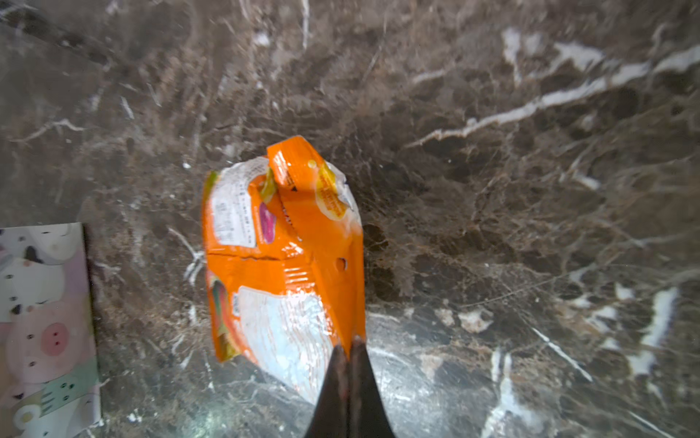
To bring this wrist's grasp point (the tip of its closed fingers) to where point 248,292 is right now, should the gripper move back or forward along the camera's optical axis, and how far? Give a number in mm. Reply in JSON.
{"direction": "forward", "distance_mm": 25}

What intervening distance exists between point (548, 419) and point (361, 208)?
140mm

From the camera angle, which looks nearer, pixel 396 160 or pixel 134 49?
pixel 396 160

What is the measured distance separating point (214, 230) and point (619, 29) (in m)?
0.213

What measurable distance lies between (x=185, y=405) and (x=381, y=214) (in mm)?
244

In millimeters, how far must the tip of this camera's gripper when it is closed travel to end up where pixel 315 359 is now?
13

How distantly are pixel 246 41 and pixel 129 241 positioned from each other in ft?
0.709

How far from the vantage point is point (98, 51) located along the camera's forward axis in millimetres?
261

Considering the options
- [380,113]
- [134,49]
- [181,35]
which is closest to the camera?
[380,113]

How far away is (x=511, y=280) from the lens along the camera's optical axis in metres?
0.127

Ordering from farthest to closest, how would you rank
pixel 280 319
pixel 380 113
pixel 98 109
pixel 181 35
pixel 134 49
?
1. pixel 98 109
2. pixel 134 49
3. pixel 181 35
4. pixel 380 113
5. pixel 280 319

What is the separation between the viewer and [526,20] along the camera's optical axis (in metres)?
0.122

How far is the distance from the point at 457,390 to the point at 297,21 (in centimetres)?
24.0

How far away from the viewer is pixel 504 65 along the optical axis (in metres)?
0.126

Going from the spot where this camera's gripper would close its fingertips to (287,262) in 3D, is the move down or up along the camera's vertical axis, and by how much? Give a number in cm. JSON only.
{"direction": "up", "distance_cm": 3.2}

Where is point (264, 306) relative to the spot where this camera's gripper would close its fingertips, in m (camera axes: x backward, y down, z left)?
(-0.018, -0.012, 0.038)

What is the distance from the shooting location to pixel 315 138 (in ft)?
0.543

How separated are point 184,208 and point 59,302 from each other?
0.172 meters

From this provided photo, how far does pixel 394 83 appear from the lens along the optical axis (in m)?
0.146

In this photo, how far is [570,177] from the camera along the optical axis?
117mm

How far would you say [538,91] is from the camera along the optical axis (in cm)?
12.1

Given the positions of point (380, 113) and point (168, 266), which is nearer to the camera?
point (380, 113)

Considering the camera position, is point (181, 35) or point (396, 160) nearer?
point (396, 160)

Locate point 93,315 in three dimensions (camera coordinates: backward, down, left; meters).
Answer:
(-0.275, 0.104, 0.289)

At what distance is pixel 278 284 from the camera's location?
0.106 meters

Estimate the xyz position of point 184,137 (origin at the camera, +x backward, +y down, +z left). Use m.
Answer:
(-0.215, -0.065, 0.145)

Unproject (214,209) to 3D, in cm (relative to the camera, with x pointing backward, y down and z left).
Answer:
(-13.2, -0.4, 7.3)
